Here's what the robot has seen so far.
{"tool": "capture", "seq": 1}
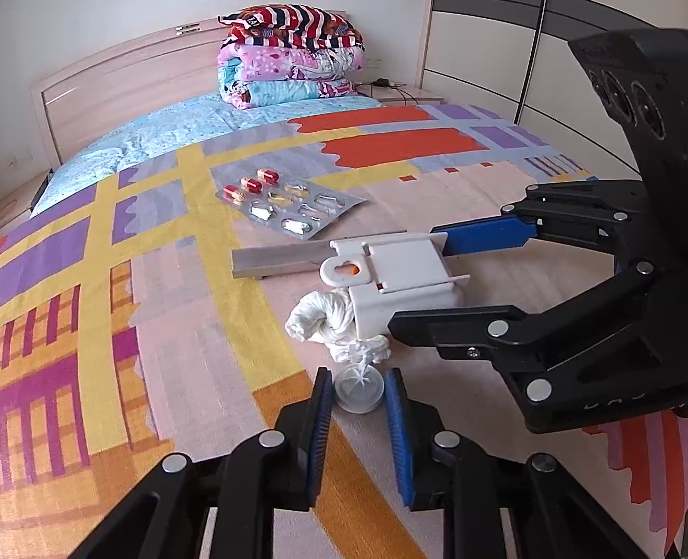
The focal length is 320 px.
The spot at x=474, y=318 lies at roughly 105 millimeters from the camera.
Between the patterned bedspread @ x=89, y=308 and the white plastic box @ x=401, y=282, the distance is 178 millimeters.
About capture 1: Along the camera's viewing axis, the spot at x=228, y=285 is 162 millimeters out.
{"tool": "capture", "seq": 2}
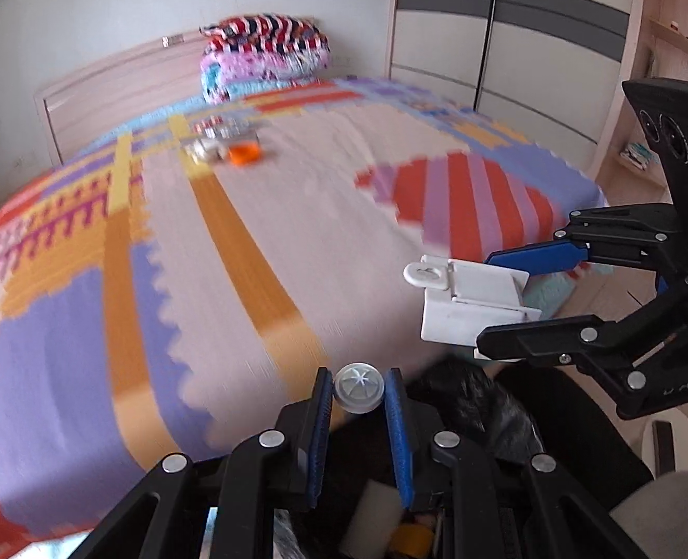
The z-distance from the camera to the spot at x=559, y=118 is 1277 millimeters.
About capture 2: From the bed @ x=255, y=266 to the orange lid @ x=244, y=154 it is 153 millimeters.
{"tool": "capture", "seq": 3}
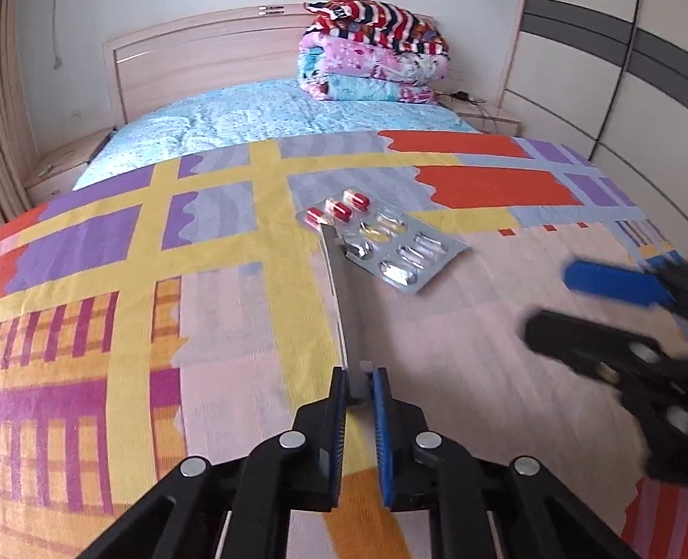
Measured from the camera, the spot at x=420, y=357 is 138 millimeters away.
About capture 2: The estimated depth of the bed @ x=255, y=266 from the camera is 192 millimeters.
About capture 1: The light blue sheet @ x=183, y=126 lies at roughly 1103 millimeters from the camera.
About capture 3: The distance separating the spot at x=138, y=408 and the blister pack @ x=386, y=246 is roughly 155 millimeters.
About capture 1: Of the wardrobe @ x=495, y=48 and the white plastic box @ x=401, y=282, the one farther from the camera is the wardrobe.
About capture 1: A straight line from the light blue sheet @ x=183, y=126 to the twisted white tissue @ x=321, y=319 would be 1353 millimeters long.
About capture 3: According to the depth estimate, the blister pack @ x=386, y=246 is 182 millimeters from the camera.
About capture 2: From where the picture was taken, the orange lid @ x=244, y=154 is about 285 millimeters away.
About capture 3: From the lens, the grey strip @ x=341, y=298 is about 153 millimeters away.
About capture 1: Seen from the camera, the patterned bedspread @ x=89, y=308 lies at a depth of 145 millimeters.
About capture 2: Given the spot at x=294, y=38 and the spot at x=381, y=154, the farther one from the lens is the spot at x=294, y=38.
